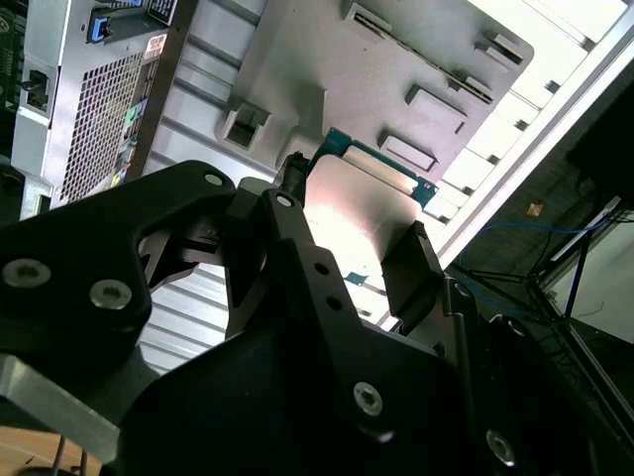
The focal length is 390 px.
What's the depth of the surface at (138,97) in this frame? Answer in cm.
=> 32.0
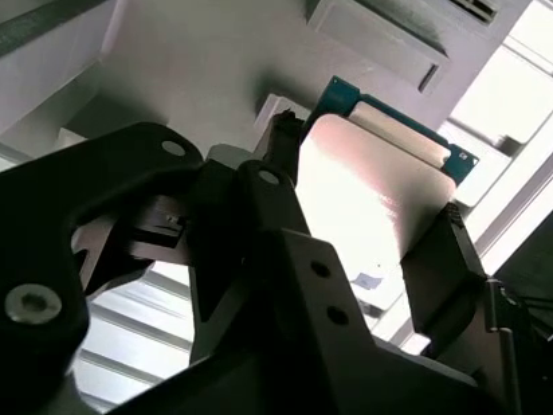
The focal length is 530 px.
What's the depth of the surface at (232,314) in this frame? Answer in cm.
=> 9.7
